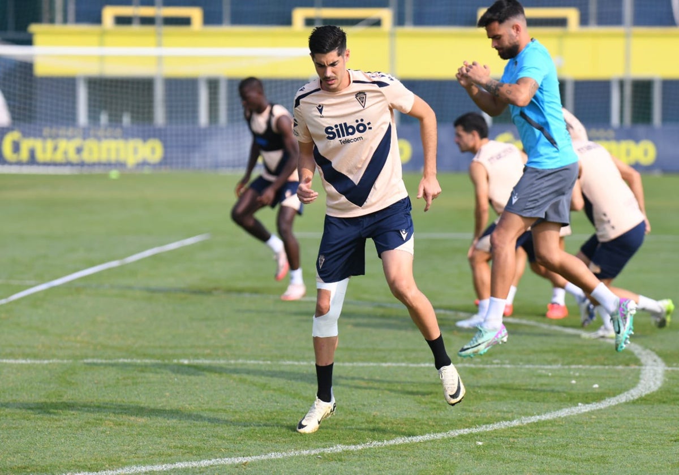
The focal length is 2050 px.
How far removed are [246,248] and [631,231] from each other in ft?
44.5

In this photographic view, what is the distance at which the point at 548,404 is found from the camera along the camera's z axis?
12437 mm

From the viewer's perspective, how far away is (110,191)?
49875 millimetres

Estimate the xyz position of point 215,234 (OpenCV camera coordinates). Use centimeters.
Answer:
(-200, -4, 3303)

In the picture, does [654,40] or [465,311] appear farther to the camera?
[654,40]

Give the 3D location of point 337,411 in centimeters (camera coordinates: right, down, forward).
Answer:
(-1, 104, 1216)

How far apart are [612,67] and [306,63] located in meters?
10.2

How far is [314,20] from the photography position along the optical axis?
7531 centimetres

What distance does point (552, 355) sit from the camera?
15602 mm

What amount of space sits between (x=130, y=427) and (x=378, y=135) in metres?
2.14

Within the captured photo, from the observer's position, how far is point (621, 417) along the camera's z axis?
11750 millimetres

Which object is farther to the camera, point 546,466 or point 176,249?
point 176,249

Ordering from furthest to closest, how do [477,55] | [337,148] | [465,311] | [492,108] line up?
[477,55], [465,311], [492,108], [337,148]

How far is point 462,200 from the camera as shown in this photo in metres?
46.3

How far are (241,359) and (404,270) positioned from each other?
3.99 metres

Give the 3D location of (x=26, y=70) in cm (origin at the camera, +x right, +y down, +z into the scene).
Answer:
(-1065, -569, 6969)

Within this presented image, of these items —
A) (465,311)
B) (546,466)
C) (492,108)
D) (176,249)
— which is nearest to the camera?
(546,466)

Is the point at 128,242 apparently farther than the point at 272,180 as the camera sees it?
Yes

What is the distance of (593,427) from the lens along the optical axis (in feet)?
37.1

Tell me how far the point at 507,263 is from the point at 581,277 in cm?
60

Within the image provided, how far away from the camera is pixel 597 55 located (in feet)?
224

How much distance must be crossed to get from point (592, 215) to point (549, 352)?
1.75 meters

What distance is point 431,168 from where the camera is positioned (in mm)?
11547
